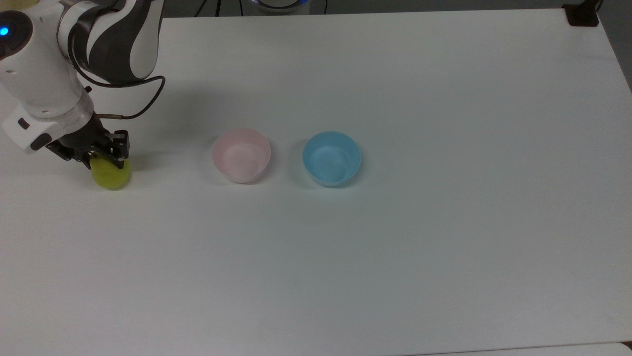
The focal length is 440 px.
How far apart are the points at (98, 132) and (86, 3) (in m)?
0.215
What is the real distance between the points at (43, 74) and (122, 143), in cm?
21.4
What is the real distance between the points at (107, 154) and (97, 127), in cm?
7.5
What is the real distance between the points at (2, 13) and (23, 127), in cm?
16.9
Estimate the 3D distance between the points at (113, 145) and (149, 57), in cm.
25.5
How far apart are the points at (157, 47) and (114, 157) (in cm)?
27.1
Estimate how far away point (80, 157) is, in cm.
81.3
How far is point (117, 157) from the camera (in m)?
0.823
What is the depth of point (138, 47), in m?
0.608
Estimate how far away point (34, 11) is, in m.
0.575
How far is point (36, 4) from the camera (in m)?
0.595
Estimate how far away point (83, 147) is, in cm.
73.6
